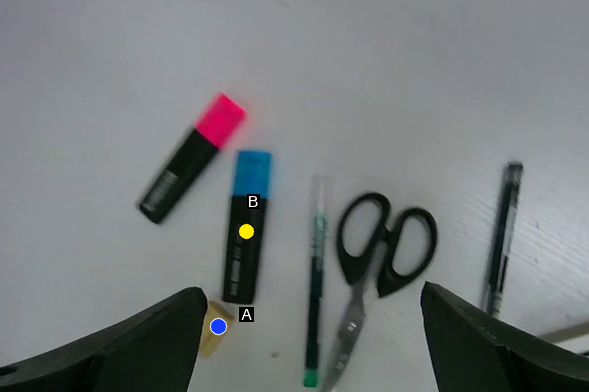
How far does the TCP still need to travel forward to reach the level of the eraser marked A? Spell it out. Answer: five centimetres
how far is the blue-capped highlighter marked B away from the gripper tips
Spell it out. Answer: thirteen centimetres
